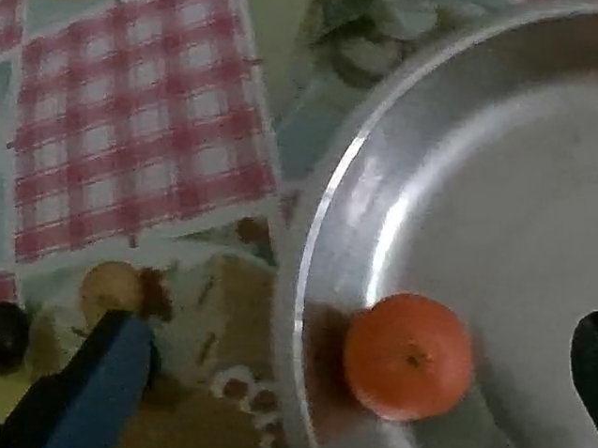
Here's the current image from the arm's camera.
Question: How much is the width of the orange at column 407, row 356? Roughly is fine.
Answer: It's about 39 mm across.

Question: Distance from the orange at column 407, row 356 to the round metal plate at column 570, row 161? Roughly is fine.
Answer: My estimate is 103 mm.

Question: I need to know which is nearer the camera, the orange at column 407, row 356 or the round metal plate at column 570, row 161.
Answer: Looks like the orange.

